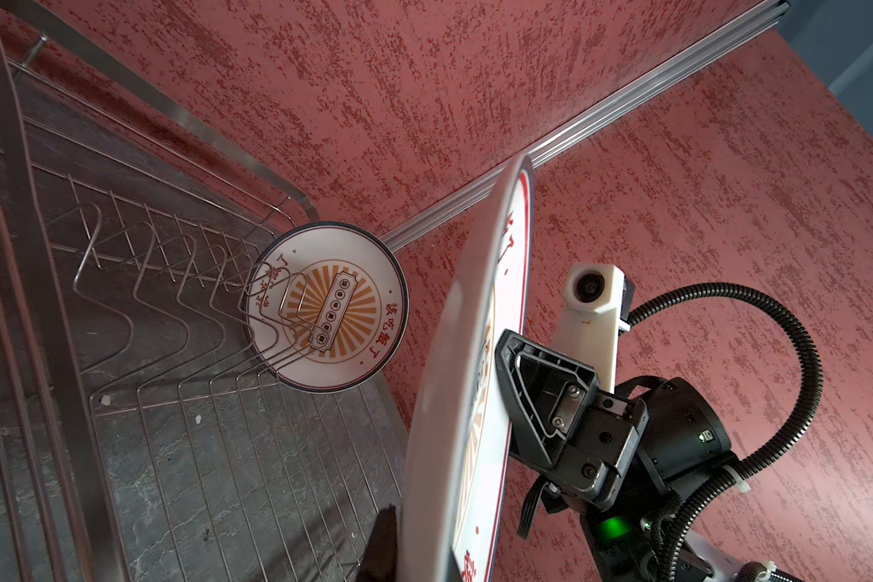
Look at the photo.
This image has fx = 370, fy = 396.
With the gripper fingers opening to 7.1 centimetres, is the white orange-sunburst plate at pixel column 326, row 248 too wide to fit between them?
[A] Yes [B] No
[A] Yes
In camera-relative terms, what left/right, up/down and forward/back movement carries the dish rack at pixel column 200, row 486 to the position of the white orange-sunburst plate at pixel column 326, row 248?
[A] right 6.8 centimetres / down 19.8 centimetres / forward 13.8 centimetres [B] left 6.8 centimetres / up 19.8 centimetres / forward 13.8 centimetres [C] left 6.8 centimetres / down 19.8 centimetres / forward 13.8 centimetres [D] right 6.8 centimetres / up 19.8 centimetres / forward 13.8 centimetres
[D] right 6.8 centimetres / up 19.8 centimetres / forward 13.8 centimetres
